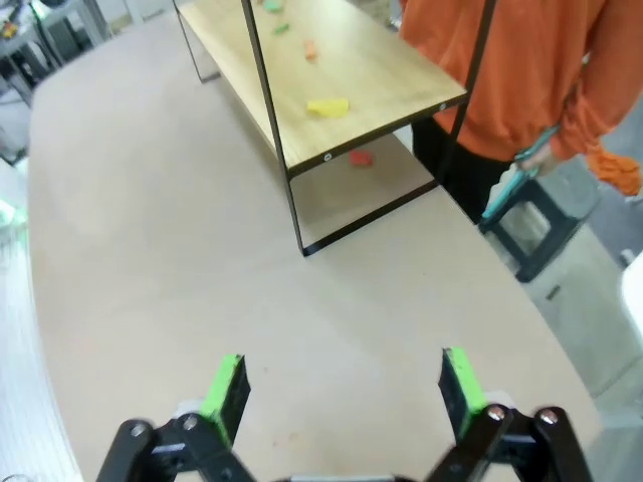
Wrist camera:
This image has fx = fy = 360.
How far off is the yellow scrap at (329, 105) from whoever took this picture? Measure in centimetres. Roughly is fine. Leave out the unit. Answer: 31
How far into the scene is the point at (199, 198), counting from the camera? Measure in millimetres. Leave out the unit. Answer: 474
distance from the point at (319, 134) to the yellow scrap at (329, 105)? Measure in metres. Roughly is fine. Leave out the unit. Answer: 0.04
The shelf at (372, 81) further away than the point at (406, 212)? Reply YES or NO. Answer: NO
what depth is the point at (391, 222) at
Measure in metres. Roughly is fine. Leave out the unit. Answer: 0.44
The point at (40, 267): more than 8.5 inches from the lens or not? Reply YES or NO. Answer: YES
